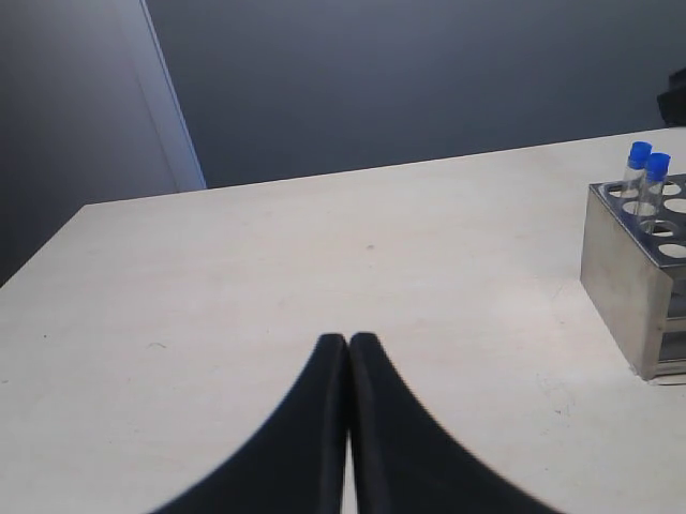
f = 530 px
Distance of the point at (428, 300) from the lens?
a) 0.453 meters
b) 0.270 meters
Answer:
a
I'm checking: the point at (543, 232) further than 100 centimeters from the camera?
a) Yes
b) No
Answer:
b
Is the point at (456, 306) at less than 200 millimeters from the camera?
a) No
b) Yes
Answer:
a
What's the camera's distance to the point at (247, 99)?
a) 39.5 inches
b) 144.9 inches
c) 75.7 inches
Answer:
a
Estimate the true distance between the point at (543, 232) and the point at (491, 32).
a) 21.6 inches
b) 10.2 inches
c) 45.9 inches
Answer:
a
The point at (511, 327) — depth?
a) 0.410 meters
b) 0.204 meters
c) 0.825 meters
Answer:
a
